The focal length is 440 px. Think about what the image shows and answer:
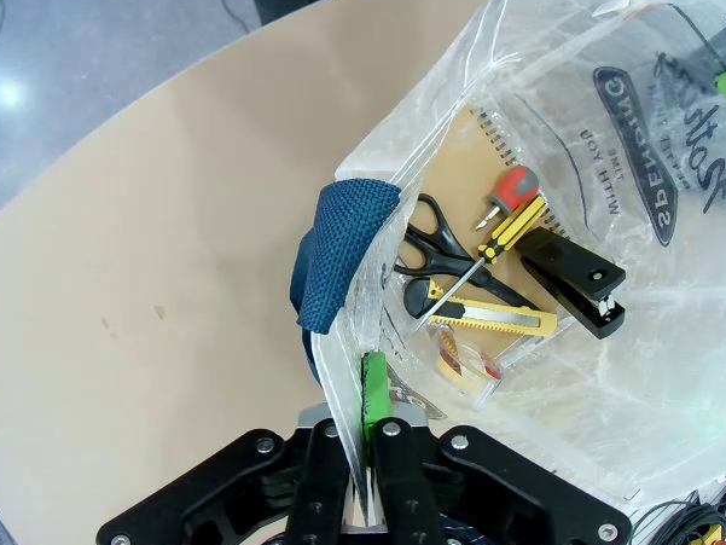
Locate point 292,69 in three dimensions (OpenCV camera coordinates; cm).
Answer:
(-6.8, -19.9, 39.5)

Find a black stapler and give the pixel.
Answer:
(573,282)

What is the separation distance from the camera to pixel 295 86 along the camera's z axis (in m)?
0.40

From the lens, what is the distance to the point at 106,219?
0.37 metres

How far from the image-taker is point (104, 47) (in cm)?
116.8

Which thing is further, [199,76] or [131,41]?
[131,41]

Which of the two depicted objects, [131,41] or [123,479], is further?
[131,41]

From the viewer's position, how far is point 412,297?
33.3cm

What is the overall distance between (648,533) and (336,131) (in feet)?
2.13

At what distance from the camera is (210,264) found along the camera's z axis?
380mm

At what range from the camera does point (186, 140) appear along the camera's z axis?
38.0cm

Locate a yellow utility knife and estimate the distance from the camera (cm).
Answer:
(486,323), 33.7 cm

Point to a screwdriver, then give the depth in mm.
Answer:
(498, 228), 340 mm

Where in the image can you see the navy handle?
[341,242]

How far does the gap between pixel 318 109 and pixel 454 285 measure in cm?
20.9

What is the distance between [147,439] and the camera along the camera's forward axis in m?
0.36

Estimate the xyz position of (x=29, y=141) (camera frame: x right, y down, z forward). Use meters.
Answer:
(-1.119, -0.446, 1.126)

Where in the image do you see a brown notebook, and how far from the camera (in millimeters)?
(462,146), 343 millimeters

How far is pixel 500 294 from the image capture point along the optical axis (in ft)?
1.13

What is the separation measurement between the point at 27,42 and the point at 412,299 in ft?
5.64

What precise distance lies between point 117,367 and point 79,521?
7.54 inches
